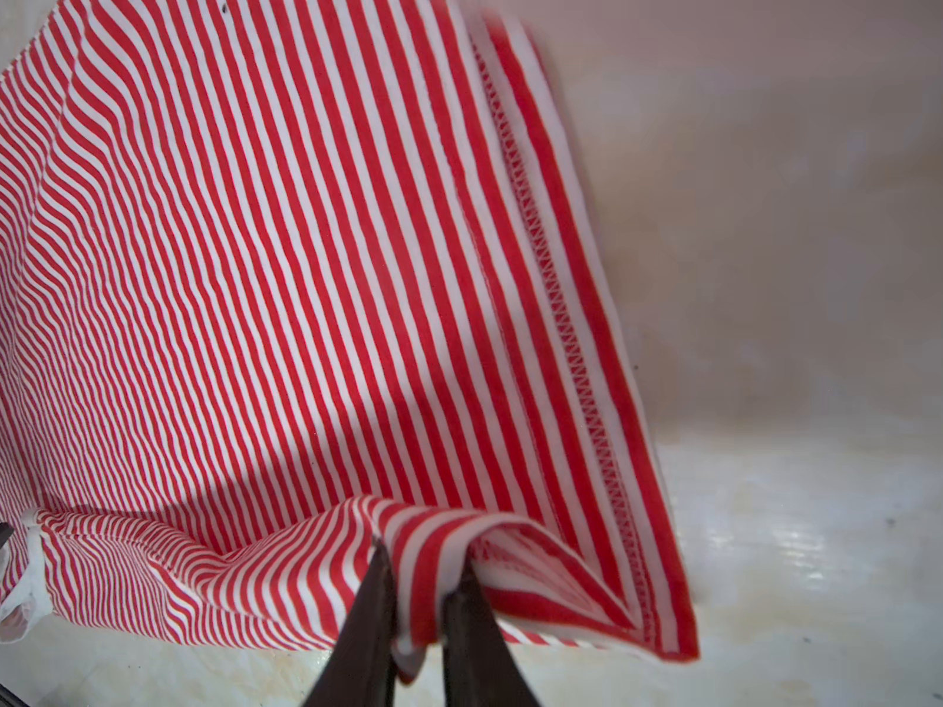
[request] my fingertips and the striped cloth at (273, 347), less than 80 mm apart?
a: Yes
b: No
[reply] b
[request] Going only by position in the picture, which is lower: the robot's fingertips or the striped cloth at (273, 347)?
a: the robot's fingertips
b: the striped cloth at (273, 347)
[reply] a
